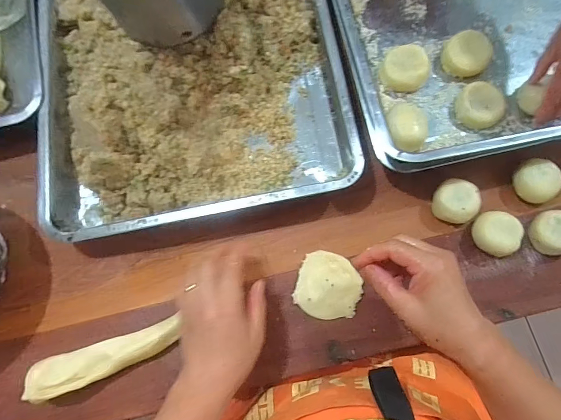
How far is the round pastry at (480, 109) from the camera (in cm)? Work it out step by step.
Opposite edges: (453, 106), (506, 106)
Actual size ~ 6.7 cm
Size in pixels = 506 - 453 = 53 px
Focal length ~ 340 px
Distance = focal length * actual size / size in pixels = 340 * 6.7 / 53 = 43.0 cm
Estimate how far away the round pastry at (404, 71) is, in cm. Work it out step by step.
Opposite edges: (379, 69), (431, 69)
Actual size ~ 6.7 cm
Size in pixels = 431 - 379 = 52 px
Distance = focal length * actual size / size in pixels = 340 * 6.7 / 52 = 43.8 cm
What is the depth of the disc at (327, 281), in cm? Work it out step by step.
Opposite edges: (293, 291), (363, 291)
Actual size ~ 8.5 cm
Size in pixels = 363 - 293 = 70 px
Distance = focal length * actual size / size in pixels = 340 * 8.5 / 70 = 41.3 cm
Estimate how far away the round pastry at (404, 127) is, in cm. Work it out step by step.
Opposite edges: (407, 102), (407, 152)
Actual size ~ 6.1 cm
Size in pixels = 152 - 102 = 50 px
Distance = focal length * actual size / size in pixels = 340 * 6.1 / 50 = 41.5 cm
